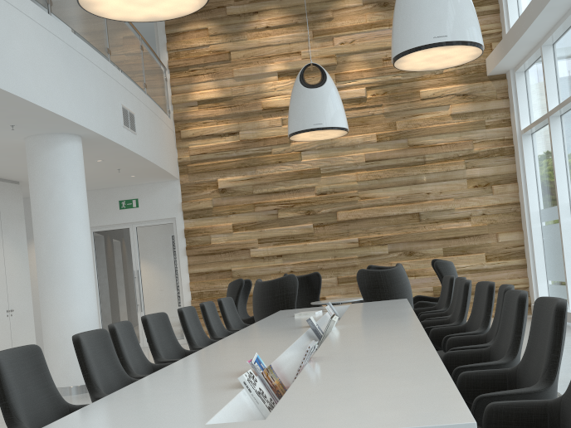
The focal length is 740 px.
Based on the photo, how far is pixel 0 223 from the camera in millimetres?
11643

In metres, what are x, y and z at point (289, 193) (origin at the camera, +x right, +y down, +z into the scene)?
(0.07, -0.37, 13.61)

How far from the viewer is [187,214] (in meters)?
13.9

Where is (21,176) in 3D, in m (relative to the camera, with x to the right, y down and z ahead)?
(-4.16, -0.59, 11.85)

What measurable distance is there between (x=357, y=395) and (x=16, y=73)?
222 inches

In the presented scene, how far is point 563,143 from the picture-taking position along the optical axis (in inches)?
436

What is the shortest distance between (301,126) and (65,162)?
322cm

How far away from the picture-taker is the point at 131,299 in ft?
46.4

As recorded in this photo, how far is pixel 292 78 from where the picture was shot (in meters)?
13.7

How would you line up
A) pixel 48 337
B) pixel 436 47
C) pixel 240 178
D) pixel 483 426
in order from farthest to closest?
pixel 240 178 → pixel 48 337 → pixel 436 47 → pixel 483 426

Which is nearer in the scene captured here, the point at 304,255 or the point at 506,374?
the point at 506,374

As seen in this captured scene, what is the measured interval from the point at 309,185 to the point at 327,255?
1333 mm

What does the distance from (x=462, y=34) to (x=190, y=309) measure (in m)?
3.53

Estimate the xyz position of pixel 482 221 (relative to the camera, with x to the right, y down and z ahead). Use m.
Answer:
(3.51, 0.14, 12.98)

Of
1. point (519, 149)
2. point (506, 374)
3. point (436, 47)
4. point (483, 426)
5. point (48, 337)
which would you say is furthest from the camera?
point (519, 149)

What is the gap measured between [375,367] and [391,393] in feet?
2.20

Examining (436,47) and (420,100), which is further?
(420,100)

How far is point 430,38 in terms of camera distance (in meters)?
6.70

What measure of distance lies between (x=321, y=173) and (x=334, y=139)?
66cm

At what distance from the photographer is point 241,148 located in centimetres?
1377

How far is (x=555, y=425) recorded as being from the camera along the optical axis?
8.75ft

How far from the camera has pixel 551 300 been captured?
3294mm
